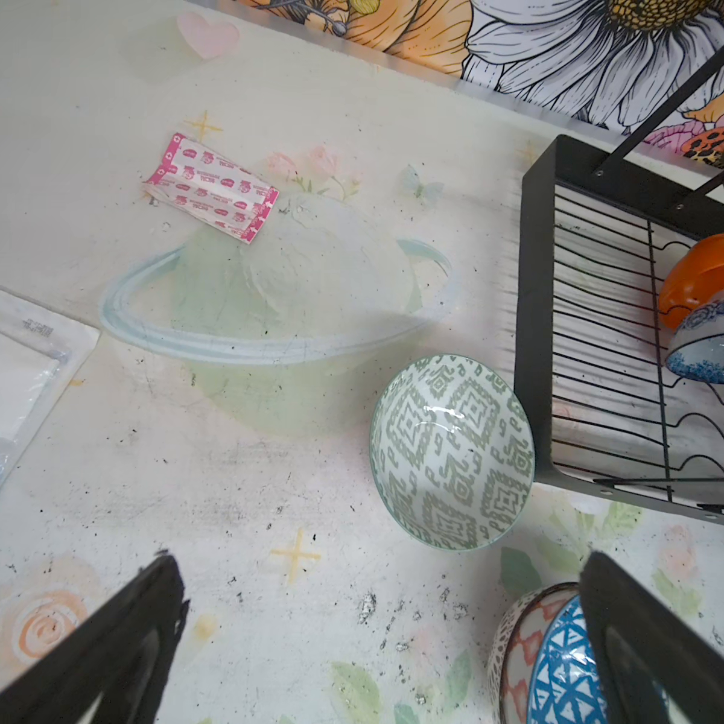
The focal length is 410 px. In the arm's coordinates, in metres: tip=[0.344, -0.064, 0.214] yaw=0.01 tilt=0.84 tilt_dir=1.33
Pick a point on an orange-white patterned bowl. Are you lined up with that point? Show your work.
Orange-white patterned bowl: at (533, 612)
Spot straight below the gripper: (298, 529)
Error right in the image ≈ 0.135 m
Error up in the image ≈ -0.042 m
Image right, in the arm's axes = (cos(yaw), sin(yaw)) = (cos(0.01), sin(0.01)) = (1.000, 0.010)
Image up, in the arm's axes = (-sin(yaw), cos(yaw)) = (-0.010, 1.000)
Move = error right × image right + error up × image up = 0.135 × (1.000, 0.010) + (-0.042) × (-0.010, 1.000) = (0.135, -0.041) m
Goal = tip + move = (0.344, -0.064) + (0.135, -0.041) = (0.479, -0.105) m
Distance to move = √(0.135² + (-0.041)²) = 0.141 m
Lined up (within 0.02 m)? 0.141 ≥ 0.02, so no
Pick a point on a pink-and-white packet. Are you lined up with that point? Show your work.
Pink-and-white packet: at (199, 182)
Spot straight below the gripper: (298, 529)
Error right in the image ≈ -0.094 m
Error up in the image ≈ 0.242 m
Image right, in the arm's axes = (cos(yaw), sin(yaw)) = (cos(0.01), sin(0.01)) = (1.000, 0.010)
Image up, in the arm's axes = (-sin(yaw), cos(yaw)) = (-0.010, 1.000)
Move = error right × image right + error up × image up = -0.094 × (1.000, 0.010) + 0.242 × (-0.010, 1.000) = (-0.096, 0.241) m
Goal = tip + move = (0.344, -0.064) + (-0.096, 0.241) = (0.248, 0.177) m
Distance to move = √((-0.096)² + 0.241²) = 0.259 m
Lined up (within 0.02 m)? 0.259 ≥ 0.02, so no
